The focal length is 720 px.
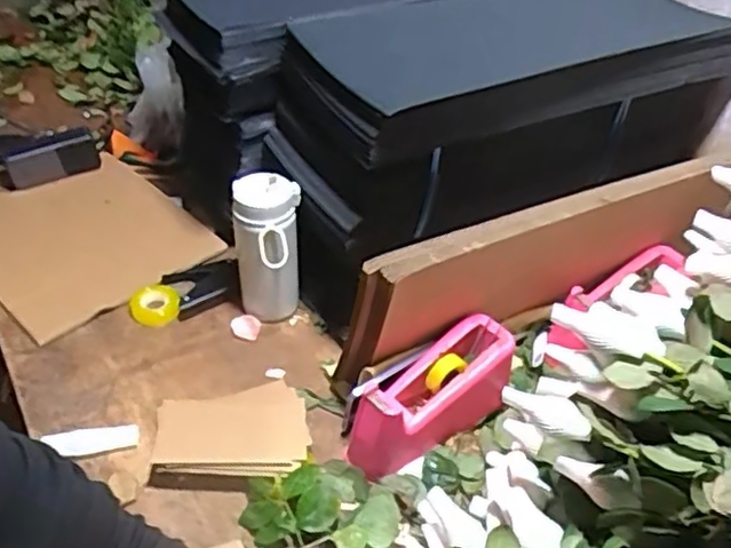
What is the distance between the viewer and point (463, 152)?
781mm

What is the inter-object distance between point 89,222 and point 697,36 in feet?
2.85

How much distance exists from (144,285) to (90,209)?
0.23 meters

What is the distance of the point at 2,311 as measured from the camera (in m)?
0.93

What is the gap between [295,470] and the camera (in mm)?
738

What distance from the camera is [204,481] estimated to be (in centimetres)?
73.5

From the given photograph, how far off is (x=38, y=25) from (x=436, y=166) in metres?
1.21

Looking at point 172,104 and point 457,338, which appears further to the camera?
point 172,104

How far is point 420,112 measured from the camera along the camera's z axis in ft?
2.29

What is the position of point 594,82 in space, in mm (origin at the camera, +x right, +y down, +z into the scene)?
(246, -205, 769)

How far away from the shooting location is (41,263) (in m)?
1.01

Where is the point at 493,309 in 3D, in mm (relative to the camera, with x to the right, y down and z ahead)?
(150, 42, 841)

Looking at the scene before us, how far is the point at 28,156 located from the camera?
1.15 meters

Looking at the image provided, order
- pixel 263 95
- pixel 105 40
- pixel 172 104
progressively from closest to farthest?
pixel 263 95 < pixel 172 104 < pixel 105 40

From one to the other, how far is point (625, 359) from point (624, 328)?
39 mm

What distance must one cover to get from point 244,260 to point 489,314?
345 mm

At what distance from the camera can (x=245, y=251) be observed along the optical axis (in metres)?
0.99

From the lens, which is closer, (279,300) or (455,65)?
(455,65)

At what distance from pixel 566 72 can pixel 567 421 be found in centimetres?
37.2

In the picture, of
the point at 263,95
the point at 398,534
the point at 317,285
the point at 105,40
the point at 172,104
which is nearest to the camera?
the point at 398,534

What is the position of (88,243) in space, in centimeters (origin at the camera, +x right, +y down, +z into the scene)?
(-39.3, -4.4, 104.0)

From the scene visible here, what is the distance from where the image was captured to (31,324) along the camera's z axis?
0.91m

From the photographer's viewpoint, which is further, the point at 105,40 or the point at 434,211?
the point at 105,40
